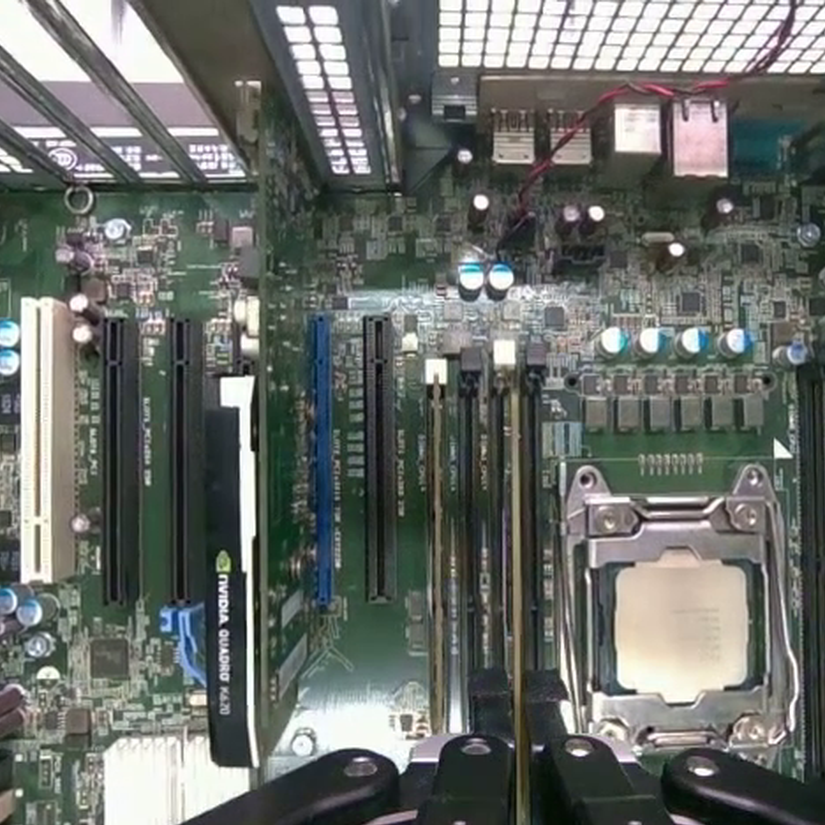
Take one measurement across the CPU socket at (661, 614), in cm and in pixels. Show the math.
Real size ≈ 7.3 cm
Edge pixels: (564, 614), (787, 614)
Size in the image = 787 - 564 = 223 px
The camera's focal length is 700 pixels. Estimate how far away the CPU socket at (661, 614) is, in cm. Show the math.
Depth = focal length × real size / size in the image = 700 × 7.3 / 223 = 22.9 cm
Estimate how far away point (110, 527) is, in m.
0.212
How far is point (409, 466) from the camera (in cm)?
22.6
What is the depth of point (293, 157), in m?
0.180
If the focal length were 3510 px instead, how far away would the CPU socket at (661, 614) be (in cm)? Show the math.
Depth = focal length × real size / size in the image = 3510 × 7.3 / 223 = 114.9 cm
